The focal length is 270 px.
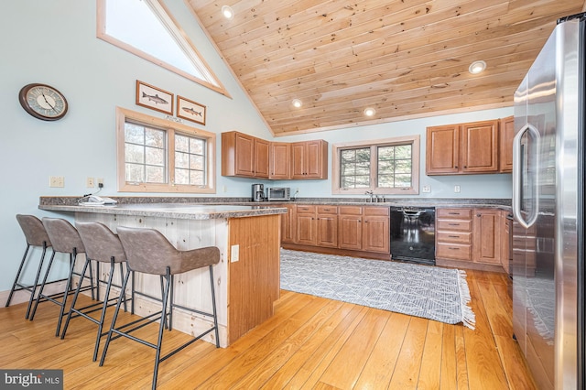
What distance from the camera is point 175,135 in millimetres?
4000

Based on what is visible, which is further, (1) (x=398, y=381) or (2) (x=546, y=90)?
(1) (x=398, y=381)

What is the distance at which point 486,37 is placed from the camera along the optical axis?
3.30m

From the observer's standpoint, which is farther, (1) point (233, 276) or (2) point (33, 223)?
(2) point (33, 223)

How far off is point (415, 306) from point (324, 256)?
205 centimetres

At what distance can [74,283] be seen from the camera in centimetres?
284

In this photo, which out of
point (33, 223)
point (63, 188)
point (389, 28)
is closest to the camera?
point (33, 223)

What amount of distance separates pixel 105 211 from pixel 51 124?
1426mm

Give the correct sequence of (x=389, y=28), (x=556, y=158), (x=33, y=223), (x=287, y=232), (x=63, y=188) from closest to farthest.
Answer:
(x=556, y=158) < (x=33, y=223) < (x=63, y=188) < (x=389, y=28) < (x=287, y=232)

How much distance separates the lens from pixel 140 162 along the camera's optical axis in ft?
11.7

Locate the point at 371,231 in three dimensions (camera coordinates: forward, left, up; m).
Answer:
(4.30, -1.27, -0.59)

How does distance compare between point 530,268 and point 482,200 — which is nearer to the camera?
point 530,268

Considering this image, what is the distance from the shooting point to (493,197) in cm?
406

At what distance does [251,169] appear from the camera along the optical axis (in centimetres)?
499

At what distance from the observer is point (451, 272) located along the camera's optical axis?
3.52 m

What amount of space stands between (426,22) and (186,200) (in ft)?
13.2

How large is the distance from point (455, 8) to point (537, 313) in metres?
3.38

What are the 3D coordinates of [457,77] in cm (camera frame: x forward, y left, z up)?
(385, -238, 171)

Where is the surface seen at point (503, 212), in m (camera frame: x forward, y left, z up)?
(3.40, -2.69, -0.23)

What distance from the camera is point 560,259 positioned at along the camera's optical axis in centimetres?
106

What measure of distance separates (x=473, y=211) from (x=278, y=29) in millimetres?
3851

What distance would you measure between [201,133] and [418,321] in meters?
3.86

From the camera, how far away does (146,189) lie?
11.6ft
